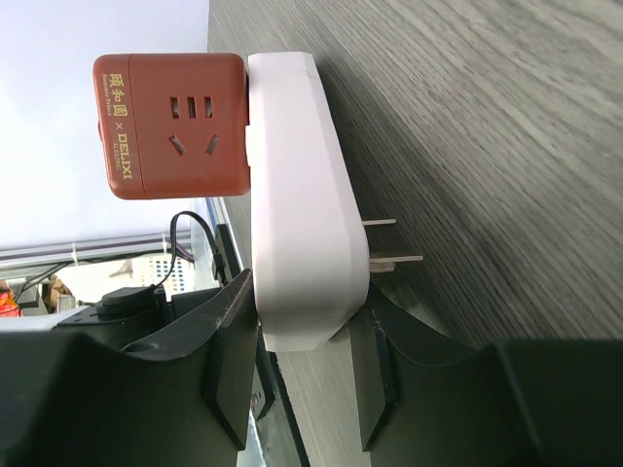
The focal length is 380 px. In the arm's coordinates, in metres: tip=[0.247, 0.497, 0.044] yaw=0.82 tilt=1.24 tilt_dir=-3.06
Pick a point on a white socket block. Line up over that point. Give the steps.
White socket block: at (308, 233)
Going straight down, the gripper lands at: (372, 270)
Error right in the image ≈ 0.038 m (measured in the arm's xy plane; from this camera angle, the point appears left of the landing spot)
Error up in the image ≈ 0.026 m
Image right, in the arm's axes = (cos(yaw), sin(yaw)) = (cos(0.82), sin(0.82)) = (0.682, 0.731)
Image up, in the arm's axes = (-sin(yaw), cos(yaw)) = (-0.731, 0.682)
Move = error right * image right + error up * image up = 0.038 * (0.682, 0.731) + 0.026 * (-0.731, 0.682) = (0.007, 0.046) m
Goal = tip + move = (0.247, 0.497) + (0.007, 0.046) = (0.254, 0.543) m
Length of the move = sqrt(0.007^2 + 0.046^2) = 0.047 m
Lined up before the move (within 0.02 m)? 0.047 >= 0.02, so no
